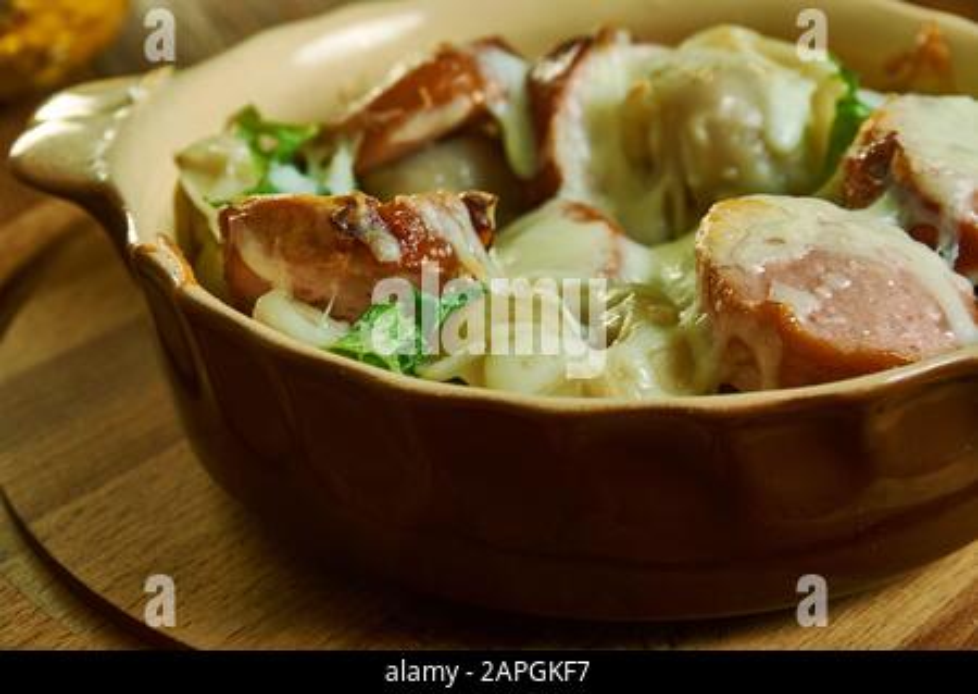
1. how far is it the green herb leaf at (400, 331) to the dish handle at (83, 144)
I'd say 8.3 cm.
2. Give me the depth of the browned sausage slice at (350, 244).
It's about 39.5 cm away.
3. Along its longest axis, how long is the browned sausage slice at (350, 244)?
close to 4.5 cm
